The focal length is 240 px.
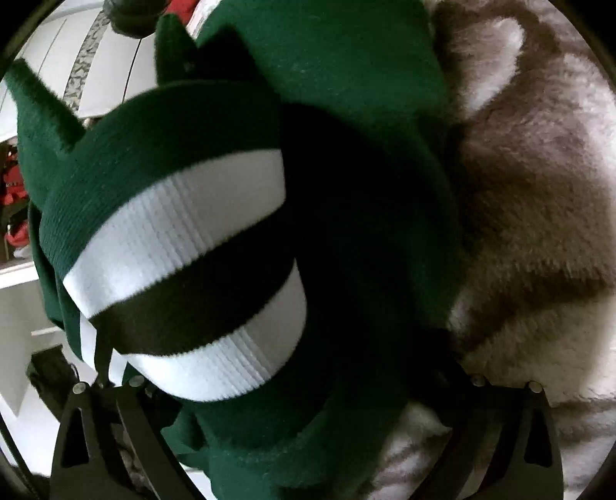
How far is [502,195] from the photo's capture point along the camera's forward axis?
70mm

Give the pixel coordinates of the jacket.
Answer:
[346,96]

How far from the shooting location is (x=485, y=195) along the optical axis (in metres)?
0.076

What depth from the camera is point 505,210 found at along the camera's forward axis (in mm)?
70

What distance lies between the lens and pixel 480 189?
7.7cm
